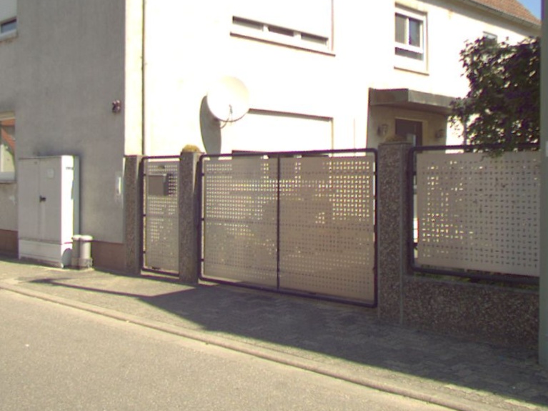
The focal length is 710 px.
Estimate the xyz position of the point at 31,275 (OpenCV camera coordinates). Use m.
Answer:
(-3.78, 1.05, 10.88)

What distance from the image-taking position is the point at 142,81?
10632mm

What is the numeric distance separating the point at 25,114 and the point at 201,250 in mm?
5164

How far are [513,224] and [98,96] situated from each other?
6702mm

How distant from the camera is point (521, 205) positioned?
6605 millimetres

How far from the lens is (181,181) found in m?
9.61

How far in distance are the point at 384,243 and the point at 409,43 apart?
1035 centimetres

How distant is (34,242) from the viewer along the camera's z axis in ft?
38.0

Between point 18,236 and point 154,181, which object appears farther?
point 18,236

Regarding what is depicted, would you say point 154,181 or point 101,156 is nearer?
point 154,181

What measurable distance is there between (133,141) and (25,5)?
13.4 ft

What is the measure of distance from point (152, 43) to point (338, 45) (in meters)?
4.94

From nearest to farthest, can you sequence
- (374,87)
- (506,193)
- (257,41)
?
(506,193)
(257,41)
(374,87)

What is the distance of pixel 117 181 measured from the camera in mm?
10615

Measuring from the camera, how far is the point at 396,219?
7380 mm

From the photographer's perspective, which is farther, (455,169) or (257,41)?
(257,41)

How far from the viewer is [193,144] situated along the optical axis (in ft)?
37.6

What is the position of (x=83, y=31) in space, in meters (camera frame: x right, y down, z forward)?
(-3.10, -2.75, 11.18)

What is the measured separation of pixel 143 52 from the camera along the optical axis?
10.6m

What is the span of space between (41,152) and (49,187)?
3.85ft

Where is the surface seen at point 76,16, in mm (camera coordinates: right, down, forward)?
(-3267, -3024, 11306)

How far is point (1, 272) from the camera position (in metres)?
11.2

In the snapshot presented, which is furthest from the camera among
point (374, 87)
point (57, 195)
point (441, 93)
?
point (441, 93)
